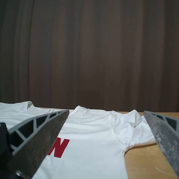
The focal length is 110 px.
Going by depth from the camera, is the surface at (107,76) the nearer one relative to the surface at (45,112)?
no

Going by depth from the camera, is the surface at (81,122) the nearer one relative to the surface at (38,54)?
yes

Between the surface at (107,76) and the surface at (66,37), how far is it (mm)?
approx 505 mm

What's the camera depth reading for the surface at (41,87) (mm)?
Looks like 1086 mm.

Find the real distance, not the image one, between the surface at (41,87) and the surface at (26,84). Measure in mm.
It's about 155 mm.

What depth would a depth sensor at the camera report for the surface at (26,84) (mm)?
It's about 1083 mm away.

camera to the surface at (66,37) distance pls
Measure in mm.
971 mm from the camera.

Judging from the image, how far is the surface at (45,112) from the surface at (38,54) (mm)?
Just about 795 mm.

